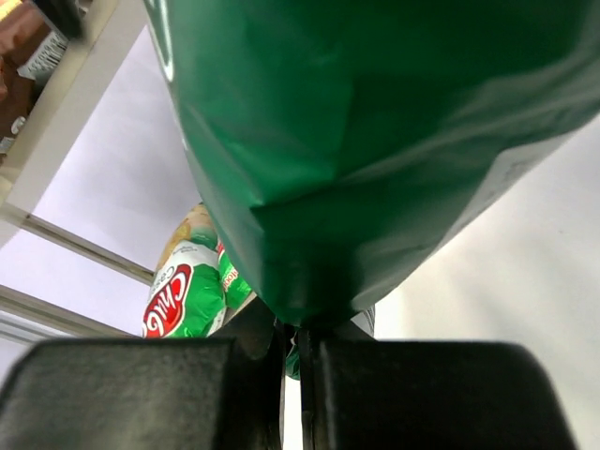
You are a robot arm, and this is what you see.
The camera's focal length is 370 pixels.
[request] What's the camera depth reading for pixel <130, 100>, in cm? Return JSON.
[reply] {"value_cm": 64.7}
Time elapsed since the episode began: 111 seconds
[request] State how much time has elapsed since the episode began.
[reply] 111 seconds
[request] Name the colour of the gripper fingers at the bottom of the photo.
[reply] Black
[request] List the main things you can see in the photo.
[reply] A large shiny package held by dark gripper fingers, smaller snack packets behind it, part of a shelf with brown packaging, and a pale surface.
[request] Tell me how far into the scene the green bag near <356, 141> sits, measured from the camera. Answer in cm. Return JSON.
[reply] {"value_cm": 4.7}
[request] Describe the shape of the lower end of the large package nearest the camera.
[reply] It narrows downward to a blunt, rounded tip.
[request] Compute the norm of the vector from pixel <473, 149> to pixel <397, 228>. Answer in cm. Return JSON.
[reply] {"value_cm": 1.7}
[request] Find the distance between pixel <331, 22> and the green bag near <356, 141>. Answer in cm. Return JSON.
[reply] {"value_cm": 1.4}
